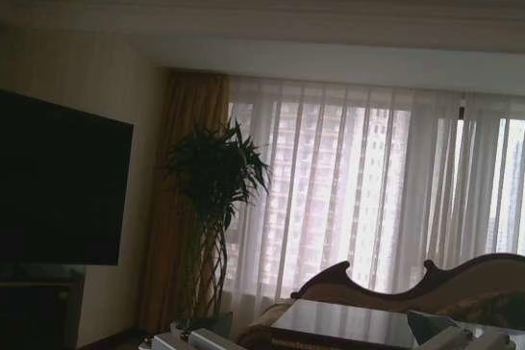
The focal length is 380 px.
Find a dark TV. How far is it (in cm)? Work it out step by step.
Pixel: (60, 157)
Edge pixels: (60, 262), (62, 106)
Size in the image = sqrt((62 - 60)^2 + (262 - 106)^2) = 156 px
Real size: about 89.4 cm
Depth = focal length * real size / size in the image = 380 * 89.4 / 156 = 217.8 cm
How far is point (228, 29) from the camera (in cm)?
232.6
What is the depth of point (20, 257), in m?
2.06
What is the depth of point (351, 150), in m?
3.09
